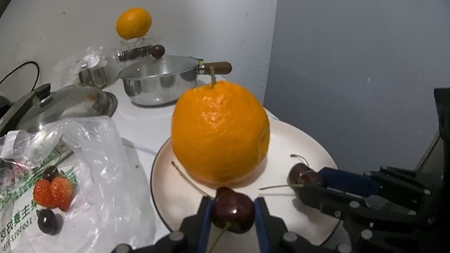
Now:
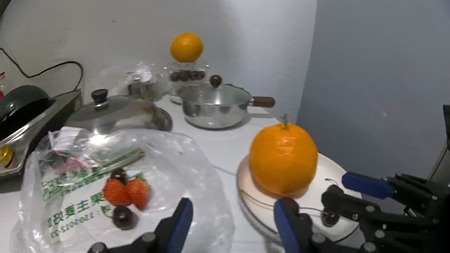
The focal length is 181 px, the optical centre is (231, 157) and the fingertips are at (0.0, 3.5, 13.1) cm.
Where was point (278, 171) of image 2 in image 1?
[199, 150]
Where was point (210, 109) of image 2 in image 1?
[152, 83]
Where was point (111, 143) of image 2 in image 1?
[41, 140]
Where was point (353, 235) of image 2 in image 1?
[335, 235]
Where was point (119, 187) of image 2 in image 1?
[45, 187]
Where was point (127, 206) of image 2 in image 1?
[51, 209]
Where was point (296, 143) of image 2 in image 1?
[226, 106]
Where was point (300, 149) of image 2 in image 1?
[232, 114]
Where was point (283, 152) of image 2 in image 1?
[207, 120]
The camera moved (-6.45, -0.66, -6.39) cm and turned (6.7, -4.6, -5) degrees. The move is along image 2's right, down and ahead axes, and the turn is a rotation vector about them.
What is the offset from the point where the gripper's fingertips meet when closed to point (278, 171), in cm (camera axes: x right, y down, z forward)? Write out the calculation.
Match in image 1: (199, 150)
Lens distortion: small
With the camera's turn undone = (199, 150) rotated by (-6.7, 4.6, 5) degrees = (214, 169)
Shift in x = 214 - 278 = -64 px
Pixels from centre = 214 - 231 = -17 px
Depth = (focal length * move right - pixels from centre * move ahead) / shift = (181 * (-6.45) - (-17) * (-6.39)) / (-64) = (-1167.45 - 108.63) / (-64) = -1276.08 / (-64) = 19.9 cm
Right of the camera = (x - centre x) * depth / focal length = (278 - 231) * 19.9 / 181 = 5.2 cm
Down from the camera = (y - centre y) * depth / focal length = (171 - 157) * 19.9 / 181 = 1.5 cm
Offset = (right, down, depth) - fingertips = (5.2, 1.5, 19.9) - (0.0, 3.5, 13.1) = (5.2, -2.0, 6.8) cm
Would the fingertips close on that exact spot? no
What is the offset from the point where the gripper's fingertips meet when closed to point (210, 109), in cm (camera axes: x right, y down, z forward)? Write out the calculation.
Match in image 1: (152, 83)
Lens distortion: too large to triangulate
Depth by eye ≈ 34.8 cm
Right of the camera ≈ -4.1 cm
Down from the camera ≈ -9.5 cm
Offset = (right, down, depth) - fingertips = (-4.1, -9.5, 34.8) - (0.0, 3.5, 13.1) = (-4.1, -13.0, 21.7) cm
Would the fingertips close on that exact spot? no
